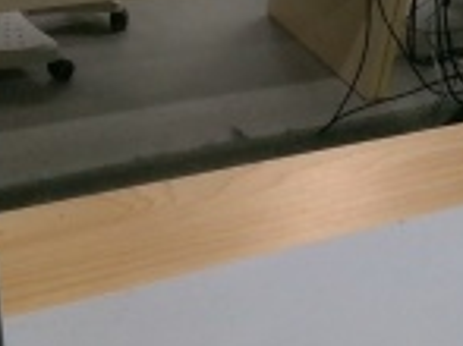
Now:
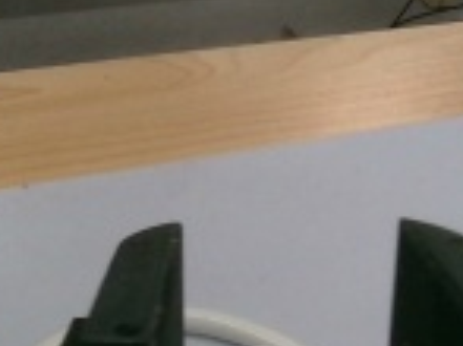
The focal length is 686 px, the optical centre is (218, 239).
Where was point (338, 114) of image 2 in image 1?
[258, 233]
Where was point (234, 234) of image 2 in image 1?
out of view
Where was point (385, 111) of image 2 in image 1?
[298, 227]
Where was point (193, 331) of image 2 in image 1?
out of view
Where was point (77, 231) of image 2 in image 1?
out of view
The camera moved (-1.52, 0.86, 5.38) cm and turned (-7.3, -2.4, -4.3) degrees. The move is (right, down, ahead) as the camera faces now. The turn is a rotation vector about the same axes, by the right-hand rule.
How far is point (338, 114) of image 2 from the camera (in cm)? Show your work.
Match in image 1: (258, 233)
Lens distortion: small
With the camera's turn undone = (258, 233) rotated by (7.3, 2.4, 4.3) degrees = (291, 149)
Shift in x = 291 − 338 = -47 px
Pixels from centre = 291 − 218 = 73 px
Depth = (focal length × move right − pixels from centre × move ahead) / shift = (686 × (-1.52) − 73 × 5.38) / (-47) = (-1042.72 − 392.74) / (-47) = -1435.46 / (-47) = 30.5 cm
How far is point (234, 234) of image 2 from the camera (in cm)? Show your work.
Match in image 1: out of view, so can't triangulate
Depth by eye ≈ 22.7 cm
